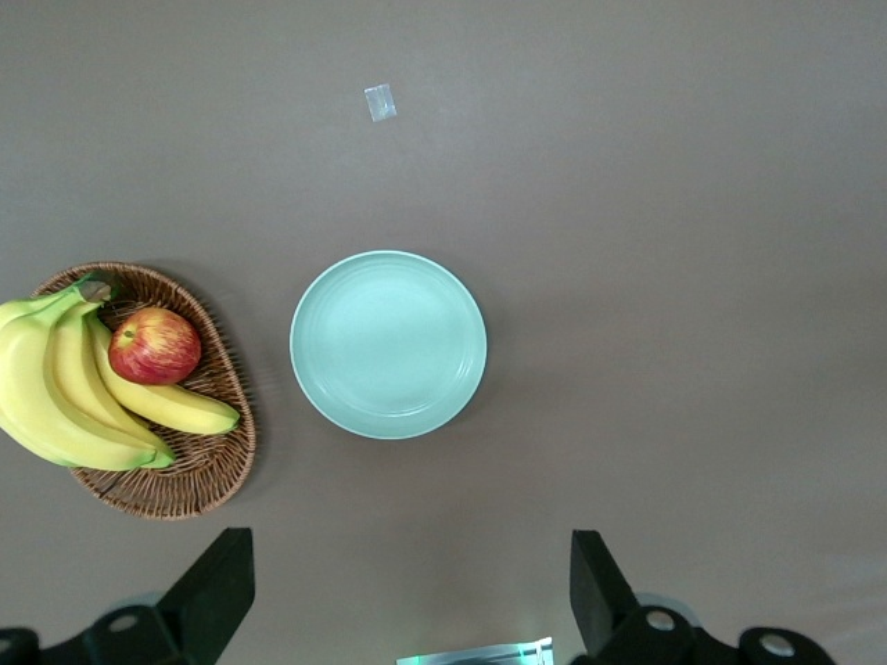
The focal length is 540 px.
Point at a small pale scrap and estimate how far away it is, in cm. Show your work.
Position in the image: (379, 101)
Endpoints: (376, 86), (386, 120)
Span in the image = √((386 − 376)² + (120 − 86)²) = 35 px
Actual span ≈ 3.1 cm
Depth = focal length × actual span ÷ span in the image = 540 × 3.1 ÷ 35 = 47.8 cm
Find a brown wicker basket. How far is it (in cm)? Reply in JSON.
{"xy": [209, 470], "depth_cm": 58.1}
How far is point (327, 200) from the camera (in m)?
0.527
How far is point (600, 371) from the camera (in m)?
0.577
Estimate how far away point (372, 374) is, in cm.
56.6
